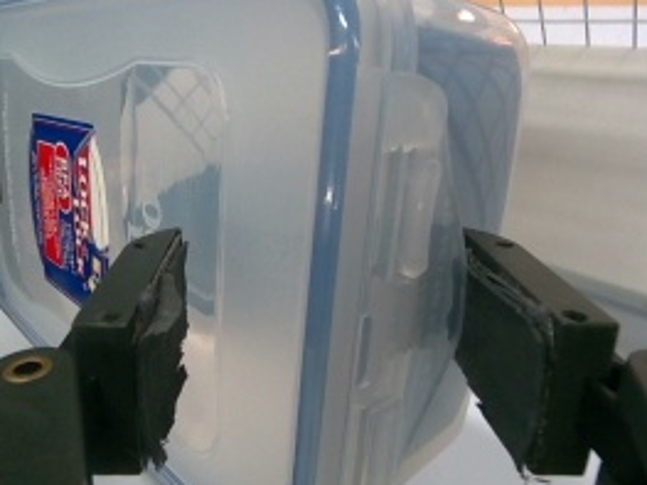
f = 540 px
Q: Less than 15 centimeters between the lens and the surface at (170, 306)? Format: JSON
A: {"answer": true}
Q: Need to know the nearer one: the surface at (227, 338) or the surface at (261, 33). Format: JSON
A: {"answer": "surface at (261, 33)"}
Q: Find the depth of the surface at (436, 104). Use centimeters. Format: JSON
A: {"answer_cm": 8.4}
